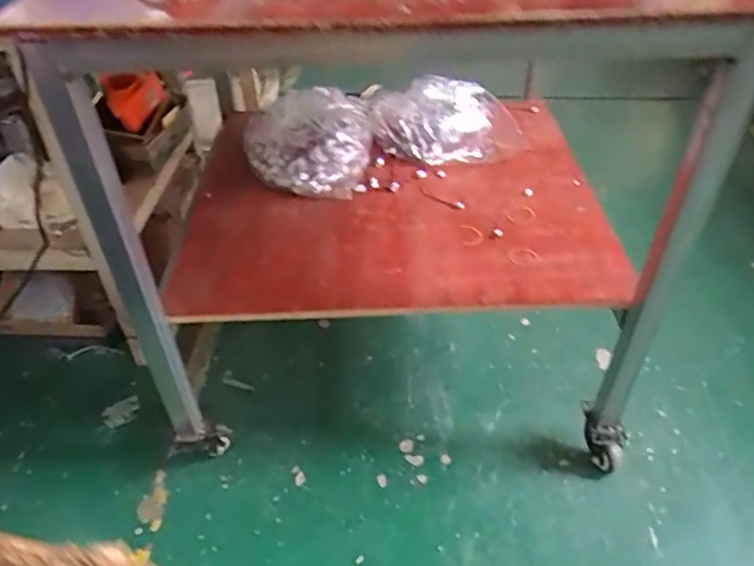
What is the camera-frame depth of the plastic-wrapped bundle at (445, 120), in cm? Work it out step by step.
Edge pixels: (373, 133), (516, 123)
Actual size parallel to the image plane ≈ 29.6 cm
Size in the image = √((516 - 373)² + (133 - 123)²) = 143 px
Focal length ≈ 610 px
Distance from the camera = focal length · actual size / size in the image = 610 · 29.6 / 143 = 126.3 cm
